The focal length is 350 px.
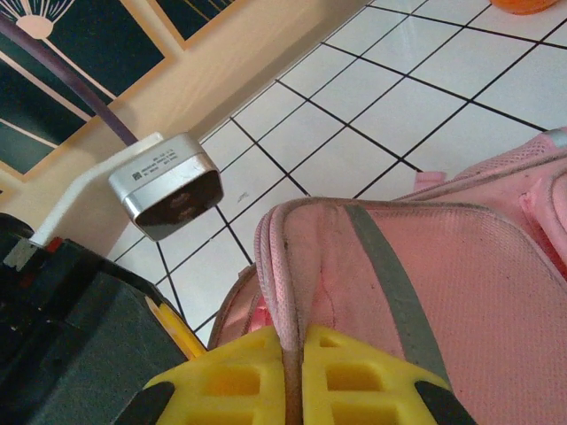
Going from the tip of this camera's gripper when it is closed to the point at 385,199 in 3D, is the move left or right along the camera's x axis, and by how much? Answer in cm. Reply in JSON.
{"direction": "right", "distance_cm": 10.4}

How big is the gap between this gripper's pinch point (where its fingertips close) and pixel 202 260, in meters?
0.36

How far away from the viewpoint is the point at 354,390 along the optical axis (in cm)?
6.9

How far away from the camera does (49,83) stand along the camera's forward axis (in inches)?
20.44

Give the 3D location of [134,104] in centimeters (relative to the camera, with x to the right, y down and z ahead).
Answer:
(-25.3, -18.9, 59.0)

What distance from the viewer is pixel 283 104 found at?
1.764ft

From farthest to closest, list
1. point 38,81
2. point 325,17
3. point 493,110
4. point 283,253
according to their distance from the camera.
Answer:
point 325,17, point 38,81, point 493,110, point 283,253

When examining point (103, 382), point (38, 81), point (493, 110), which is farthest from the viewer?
point (38, 81)

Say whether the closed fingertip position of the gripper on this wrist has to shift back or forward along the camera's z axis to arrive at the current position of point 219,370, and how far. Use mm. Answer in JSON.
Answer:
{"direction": "back", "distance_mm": 23}

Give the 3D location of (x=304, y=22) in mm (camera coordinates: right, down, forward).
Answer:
(39, -356, 639)

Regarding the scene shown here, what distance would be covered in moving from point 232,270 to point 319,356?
0.34 meters

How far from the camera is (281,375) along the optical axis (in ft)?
0.21

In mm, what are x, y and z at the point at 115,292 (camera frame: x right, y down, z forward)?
(-59, 27, 123)

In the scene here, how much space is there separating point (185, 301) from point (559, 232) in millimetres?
357

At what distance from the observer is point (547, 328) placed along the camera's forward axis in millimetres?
189

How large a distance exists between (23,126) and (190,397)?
24.94 inches

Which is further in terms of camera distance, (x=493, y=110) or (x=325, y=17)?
(x=325, y=17)

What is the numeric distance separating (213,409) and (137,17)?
611 millimetres

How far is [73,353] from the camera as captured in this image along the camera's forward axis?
118 mm

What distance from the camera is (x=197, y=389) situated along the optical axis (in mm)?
62

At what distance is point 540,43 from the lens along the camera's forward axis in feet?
1.24

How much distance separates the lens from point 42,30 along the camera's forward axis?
1.583 feet

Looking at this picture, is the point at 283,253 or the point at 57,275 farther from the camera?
the point at 57,275

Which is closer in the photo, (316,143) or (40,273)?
(40,273)

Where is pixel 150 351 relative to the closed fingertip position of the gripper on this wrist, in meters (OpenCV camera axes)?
(-0.046, 0.010, 0.022)

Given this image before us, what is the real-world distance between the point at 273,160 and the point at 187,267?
181 millimetres

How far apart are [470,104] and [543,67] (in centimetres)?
7.6
